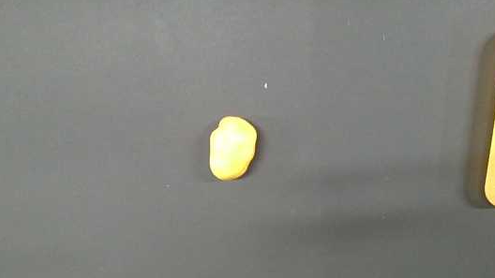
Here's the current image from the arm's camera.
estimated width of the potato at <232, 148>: 6.6 centimetres
